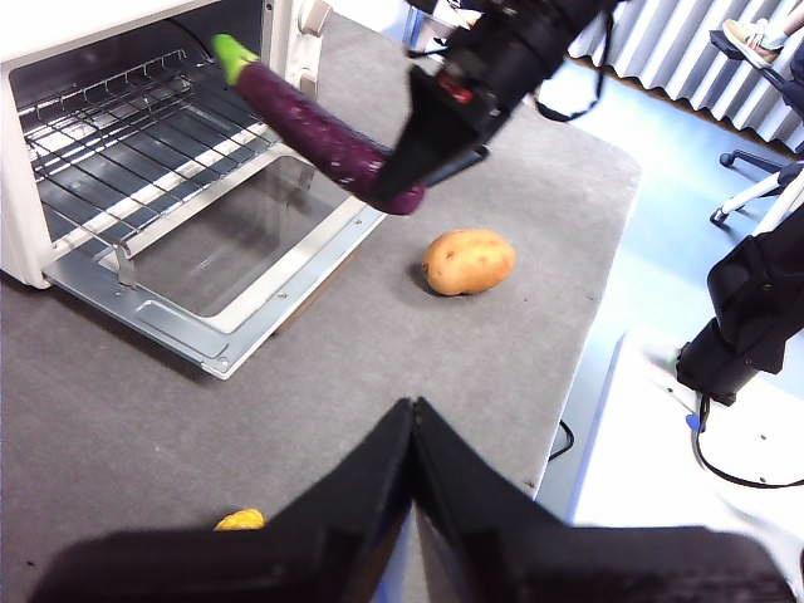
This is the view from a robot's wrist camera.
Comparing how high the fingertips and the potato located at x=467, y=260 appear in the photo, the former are lower.
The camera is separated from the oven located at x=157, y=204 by 19.1 inches.
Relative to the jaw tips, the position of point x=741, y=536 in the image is lower.
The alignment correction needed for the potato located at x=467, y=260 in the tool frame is 2.0 inches right and 3.0 inches down.
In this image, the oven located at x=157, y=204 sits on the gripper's left.
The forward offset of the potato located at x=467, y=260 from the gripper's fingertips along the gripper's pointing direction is 15.8 inches.
